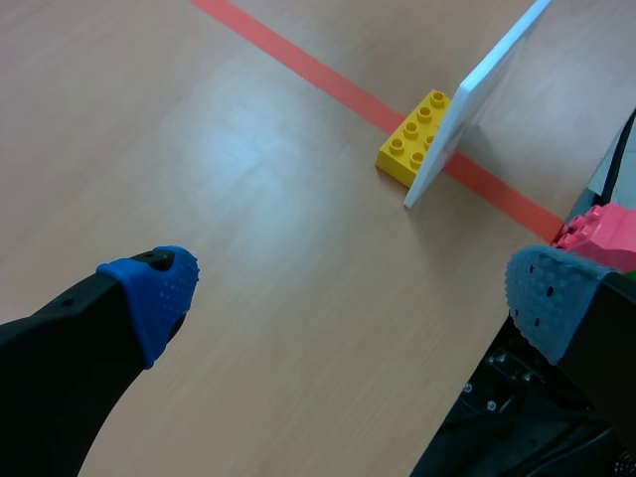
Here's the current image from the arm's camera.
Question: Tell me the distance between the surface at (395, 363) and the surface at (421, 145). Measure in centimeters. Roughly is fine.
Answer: 14 cm.

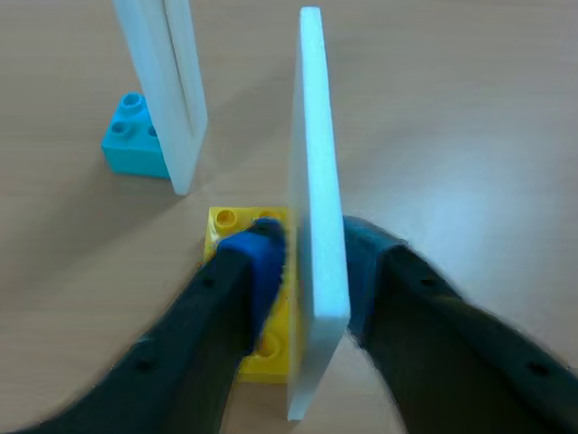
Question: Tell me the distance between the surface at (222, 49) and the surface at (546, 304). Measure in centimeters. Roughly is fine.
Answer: 20 cm.

